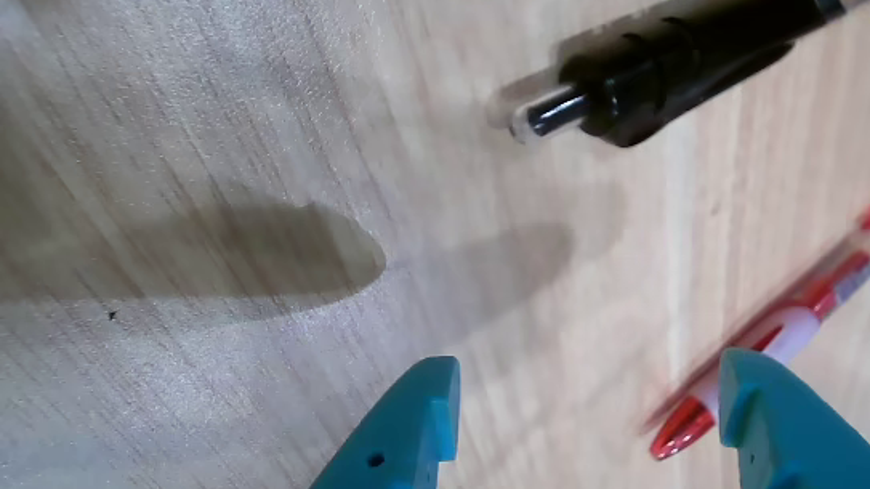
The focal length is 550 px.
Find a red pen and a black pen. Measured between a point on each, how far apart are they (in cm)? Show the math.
Red pen: at (819, 299), depth ≈ 23.2 cm
Black pen: at (721, 28), depth ≈ 12.8 cm
Difference across the image ≈ 11.4 cm
Depth difference = 23.2 − 12.8 = 10.4 cm
Distance = √(difference across the image² + depth difference²) = √(11.4² + 10.4²) = 15.4 cm
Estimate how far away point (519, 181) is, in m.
0.136
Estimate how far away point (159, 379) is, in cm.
11.3
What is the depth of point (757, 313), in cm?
22.8
